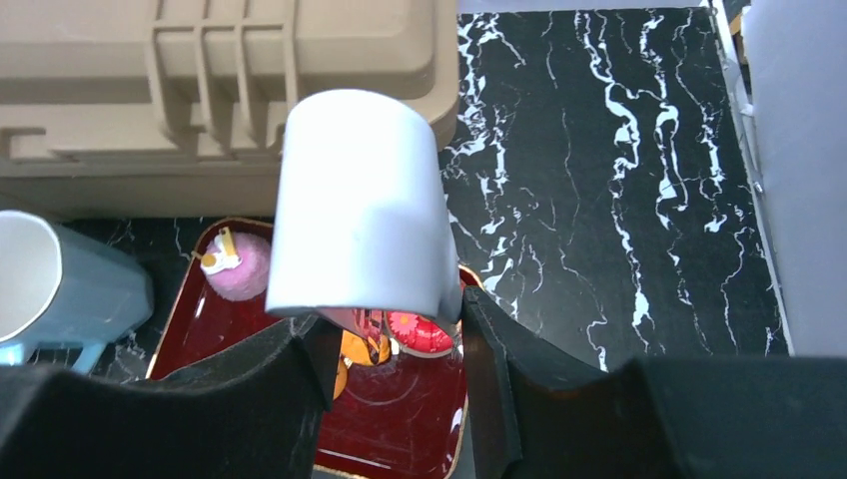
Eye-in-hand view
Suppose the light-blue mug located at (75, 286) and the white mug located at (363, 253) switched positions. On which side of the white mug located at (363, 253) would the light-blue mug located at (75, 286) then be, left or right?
right
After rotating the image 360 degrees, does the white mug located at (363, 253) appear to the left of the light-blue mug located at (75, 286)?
no
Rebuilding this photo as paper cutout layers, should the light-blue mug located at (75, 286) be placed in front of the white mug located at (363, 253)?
no
